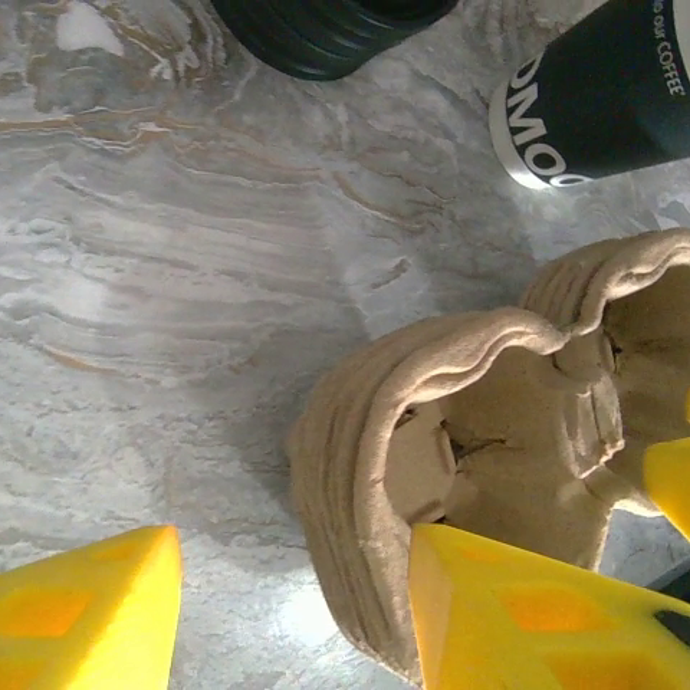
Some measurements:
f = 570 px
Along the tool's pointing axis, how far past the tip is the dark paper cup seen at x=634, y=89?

170 millimetres

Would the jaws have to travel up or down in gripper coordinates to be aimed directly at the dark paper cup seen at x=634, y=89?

Up

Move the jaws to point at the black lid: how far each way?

Right 7 millimetres / up 84 millimetres

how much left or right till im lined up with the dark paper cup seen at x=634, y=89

Right 131 millimetres

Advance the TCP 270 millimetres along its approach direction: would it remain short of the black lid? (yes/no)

No

